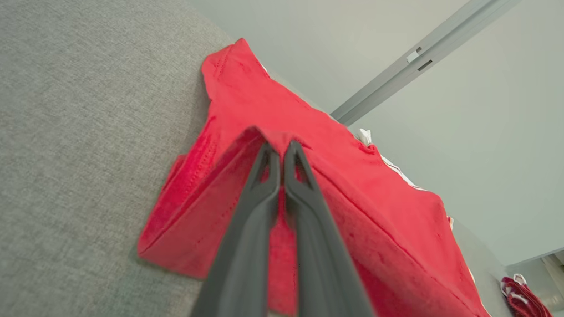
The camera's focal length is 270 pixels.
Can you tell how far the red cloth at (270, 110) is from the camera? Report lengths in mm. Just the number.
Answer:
269
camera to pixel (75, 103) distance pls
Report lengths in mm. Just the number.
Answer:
139
